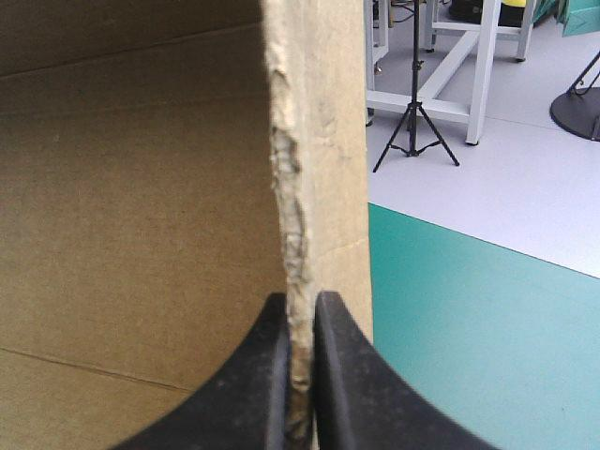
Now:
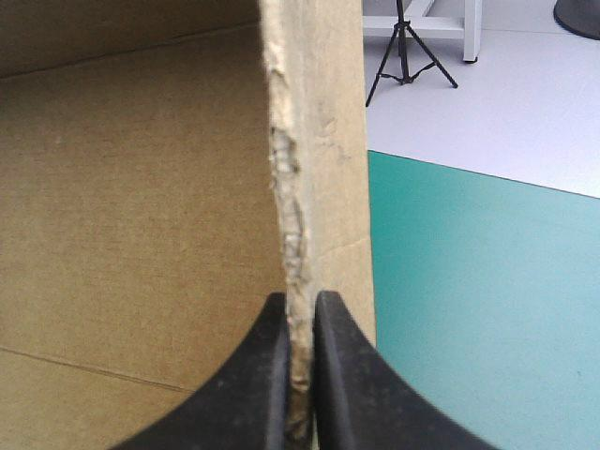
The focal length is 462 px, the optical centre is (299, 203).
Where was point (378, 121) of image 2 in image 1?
[384, 185]
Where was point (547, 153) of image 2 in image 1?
[537, 235]
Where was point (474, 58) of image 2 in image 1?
[476, 142]
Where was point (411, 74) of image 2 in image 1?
[417, 148]
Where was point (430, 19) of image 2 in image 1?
[439, 102]
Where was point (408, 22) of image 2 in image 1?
[420, 103]
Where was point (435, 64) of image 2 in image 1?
[440, 142]
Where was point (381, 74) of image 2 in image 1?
[390, 145]
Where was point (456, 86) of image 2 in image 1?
[457, 164]
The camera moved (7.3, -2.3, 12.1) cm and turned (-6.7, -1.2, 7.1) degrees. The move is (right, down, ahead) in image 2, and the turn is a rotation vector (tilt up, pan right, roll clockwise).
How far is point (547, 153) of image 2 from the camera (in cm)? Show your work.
Match in image 1: (537, 235)
Lens distortion: small
Without the rotation = (537, 235) rotated by (6.7, 1.2, -7.1) degrees = (549, 150)
Parallax in y = 150 - 153 = -3 px, too small to triangulate
Depth by eye ~ 181.7 cm
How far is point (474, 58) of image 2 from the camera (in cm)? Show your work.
Match in image 1: (476, 142)
Lens distortion: small
Without the rotation = (476, 142) rotated by (6.7, 1.2, -7.1) degrees = (479, 62)
Parallax in x = 479 - 474 = 5 px, too small to triangulate
Depth by eye ~ 231.3 cm
